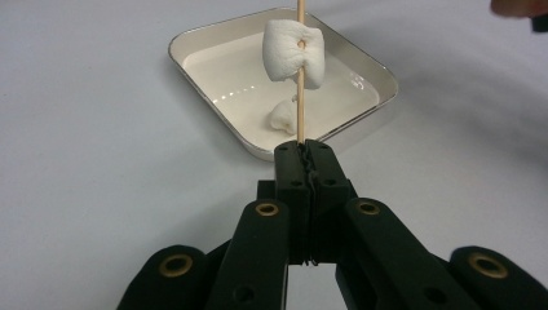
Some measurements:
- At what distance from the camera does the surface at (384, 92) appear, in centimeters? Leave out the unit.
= 24.2
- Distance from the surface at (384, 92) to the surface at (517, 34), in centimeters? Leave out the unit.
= 26.7
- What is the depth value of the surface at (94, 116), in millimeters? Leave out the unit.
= 196
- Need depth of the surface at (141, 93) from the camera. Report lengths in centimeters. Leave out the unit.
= 21.5
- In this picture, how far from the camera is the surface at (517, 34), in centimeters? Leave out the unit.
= 35.9
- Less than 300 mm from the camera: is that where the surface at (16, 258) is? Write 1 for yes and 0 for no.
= 1
